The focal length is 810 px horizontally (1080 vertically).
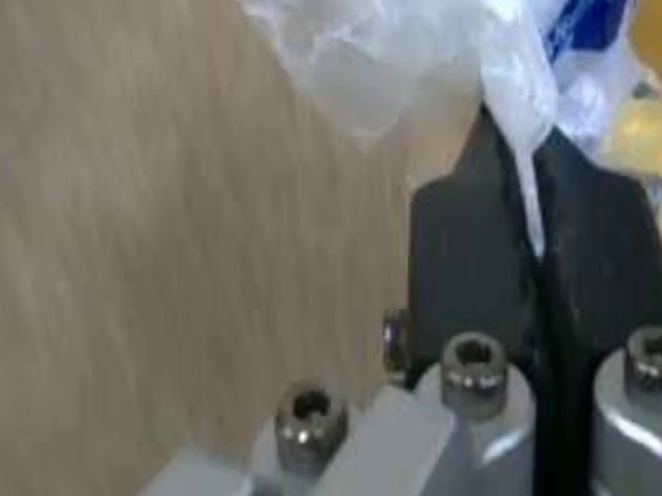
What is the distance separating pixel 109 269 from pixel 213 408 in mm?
53

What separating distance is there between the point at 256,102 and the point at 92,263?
0.236ft

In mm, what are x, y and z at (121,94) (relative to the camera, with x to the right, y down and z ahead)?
(-75, -43, 305)

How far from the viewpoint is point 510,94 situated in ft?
0.386

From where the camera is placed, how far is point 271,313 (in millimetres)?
257

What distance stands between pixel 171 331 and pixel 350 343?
0.054 metres

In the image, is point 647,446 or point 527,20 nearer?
point 647,446

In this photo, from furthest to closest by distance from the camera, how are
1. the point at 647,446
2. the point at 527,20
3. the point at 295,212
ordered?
the point at 295,212
the point at 527,20
the point at 647,446

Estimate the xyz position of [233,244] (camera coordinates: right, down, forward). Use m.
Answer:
(-0.031, -0.001, 0.270)

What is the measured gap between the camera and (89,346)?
9.98 inches

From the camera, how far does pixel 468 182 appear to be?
0.118m

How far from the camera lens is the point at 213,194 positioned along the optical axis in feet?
0.919

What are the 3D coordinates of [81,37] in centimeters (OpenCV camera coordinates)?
(-9.5, -6.1, 32.1)

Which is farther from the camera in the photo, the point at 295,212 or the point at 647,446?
the point at 295,212

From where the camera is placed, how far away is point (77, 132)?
297 mm

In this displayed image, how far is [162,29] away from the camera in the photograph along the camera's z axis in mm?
322

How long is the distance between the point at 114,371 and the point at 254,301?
1.69 inches

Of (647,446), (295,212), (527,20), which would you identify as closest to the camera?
(647,446)

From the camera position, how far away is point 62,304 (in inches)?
10.28

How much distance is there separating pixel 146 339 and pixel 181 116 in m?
0.072

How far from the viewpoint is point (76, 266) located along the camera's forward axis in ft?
0.880

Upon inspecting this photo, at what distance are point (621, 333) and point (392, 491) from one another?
3.7 centimetres

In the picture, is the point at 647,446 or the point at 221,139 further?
the point at 221,139
